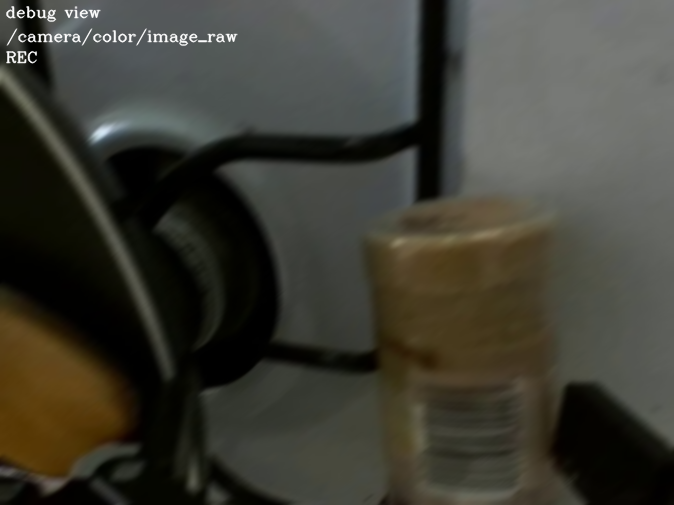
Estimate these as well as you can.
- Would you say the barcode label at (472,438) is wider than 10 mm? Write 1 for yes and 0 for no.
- 1
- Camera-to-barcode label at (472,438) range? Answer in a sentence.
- The barcode label at (472,438) sits 165 mm from the camera.
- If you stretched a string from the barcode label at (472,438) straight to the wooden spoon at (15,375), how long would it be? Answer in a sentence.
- Going straight from the barcode label at (472,438) to the wooden spoon at (15,375) covers 136 mm.
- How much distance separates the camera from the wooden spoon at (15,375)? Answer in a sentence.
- The wooden spoon at (15,375) is at a depth of 212 mm.
